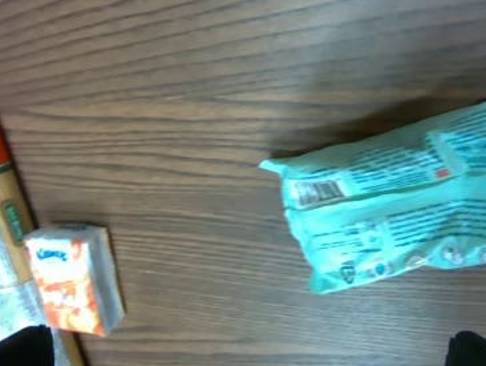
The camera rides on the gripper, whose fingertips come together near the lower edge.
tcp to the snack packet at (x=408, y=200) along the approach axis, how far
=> 4.3 in ahead.
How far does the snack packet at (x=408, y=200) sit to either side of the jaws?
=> About 2.8 in to the right, I think.
